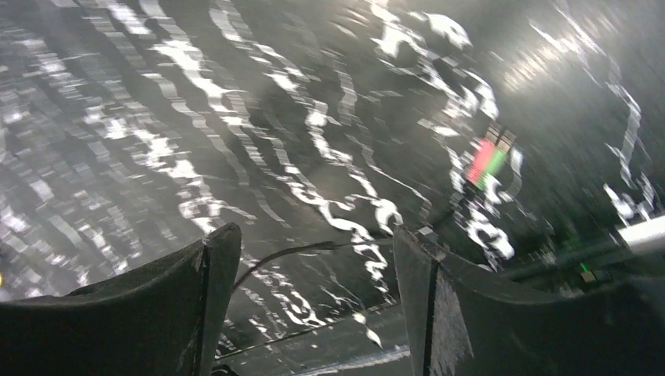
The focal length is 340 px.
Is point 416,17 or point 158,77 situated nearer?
point 416,17

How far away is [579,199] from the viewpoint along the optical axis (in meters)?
0.250

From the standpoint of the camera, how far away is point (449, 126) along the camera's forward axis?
0.252m

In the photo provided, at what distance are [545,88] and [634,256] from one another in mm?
151

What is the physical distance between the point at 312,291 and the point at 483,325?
1.111 ft

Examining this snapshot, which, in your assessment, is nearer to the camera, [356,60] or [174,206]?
[356,60]

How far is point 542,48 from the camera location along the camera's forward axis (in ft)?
0.695

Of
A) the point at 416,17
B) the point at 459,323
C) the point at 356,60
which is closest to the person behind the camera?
the point at 459,323

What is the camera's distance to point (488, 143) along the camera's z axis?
9.87 inches

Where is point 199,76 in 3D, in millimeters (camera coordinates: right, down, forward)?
(-116, -100, 294)

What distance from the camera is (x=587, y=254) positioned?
0.884 feet

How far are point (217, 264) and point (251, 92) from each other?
20.1cm

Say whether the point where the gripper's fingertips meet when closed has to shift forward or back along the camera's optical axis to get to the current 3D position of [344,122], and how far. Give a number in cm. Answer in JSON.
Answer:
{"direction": "forward", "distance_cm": 12.6}

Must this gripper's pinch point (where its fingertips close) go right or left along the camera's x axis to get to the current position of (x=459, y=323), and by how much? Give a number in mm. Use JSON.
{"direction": "right", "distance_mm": 36}

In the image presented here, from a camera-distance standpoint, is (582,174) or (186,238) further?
(186,238)

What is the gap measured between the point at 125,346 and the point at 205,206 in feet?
1.051

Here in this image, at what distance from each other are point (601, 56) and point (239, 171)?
29.2cm

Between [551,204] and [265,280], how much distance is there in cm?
30.3

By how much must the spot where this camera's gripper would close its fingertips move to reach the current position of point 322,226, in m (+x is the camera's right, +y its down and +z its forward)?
(-0.002, 0.017, 0.187)

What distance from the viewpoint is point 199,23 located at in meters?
0.270

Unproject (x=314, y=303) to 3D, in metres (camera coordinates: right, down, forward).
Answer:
(-0.021, 0.131, 0.397)

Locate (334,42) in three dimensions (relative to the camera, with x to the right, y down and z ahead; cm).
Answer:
(0.1, -10.9, 24.7)

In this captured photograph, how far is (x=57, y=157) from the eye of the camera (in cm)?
40.4

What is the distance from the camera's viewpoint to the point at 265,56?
0.878ft

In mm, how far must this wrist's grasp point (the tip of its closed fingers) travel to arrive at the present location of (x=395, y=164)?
150

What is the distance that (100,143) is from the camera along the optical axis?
371 mm

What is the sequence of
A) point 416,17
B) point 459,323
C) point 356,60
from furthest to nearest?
point 356,60 > point 416,17 > point 459,323
